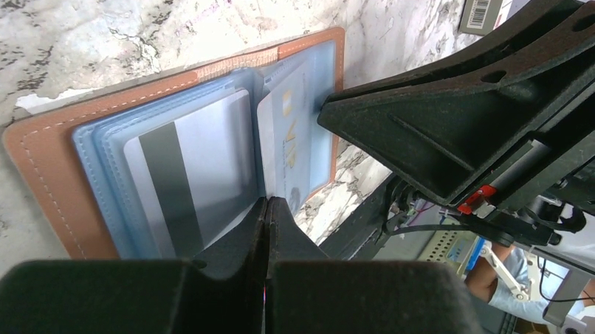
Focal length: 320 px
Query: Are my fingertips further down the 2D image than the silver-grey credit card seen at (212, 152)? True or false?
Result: True
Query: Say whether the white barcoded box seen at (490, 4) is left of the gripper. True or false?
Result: False
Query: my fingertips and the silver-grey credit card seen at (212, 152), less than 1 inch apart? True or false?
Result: False
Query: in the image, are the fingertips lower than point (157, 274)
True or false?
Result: False
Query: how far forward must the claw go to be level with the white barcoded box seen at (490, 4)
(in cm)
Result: Around 24.5 centimetres
